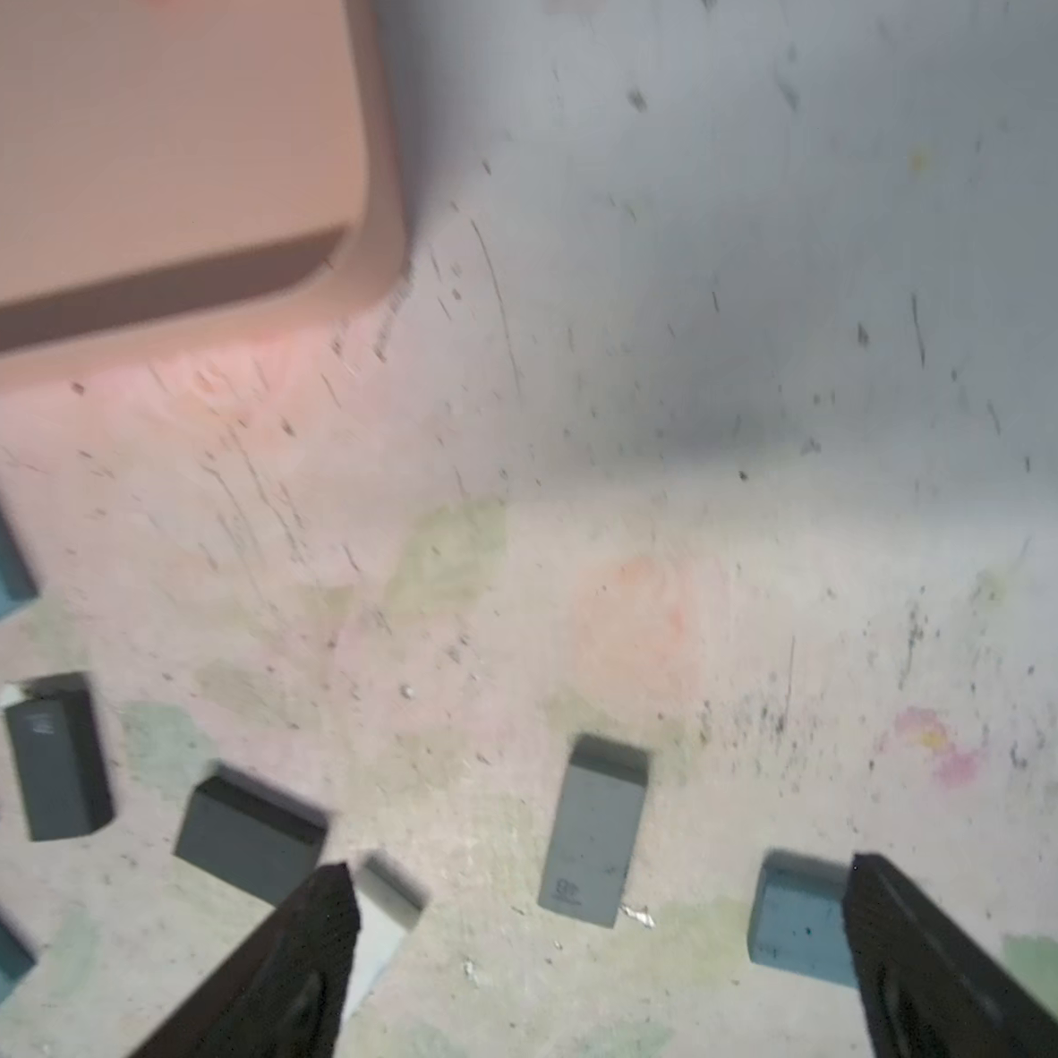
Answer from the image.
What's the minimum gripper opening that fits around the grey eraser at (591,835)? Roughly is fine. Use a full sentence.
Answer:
In reality, the grey eraser at (591,835) is 25 mm wide.
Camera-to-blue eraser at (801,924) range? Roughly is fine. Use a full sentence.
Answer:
The distance from the camera to the blue eraser at (801,924) is 181 mm.
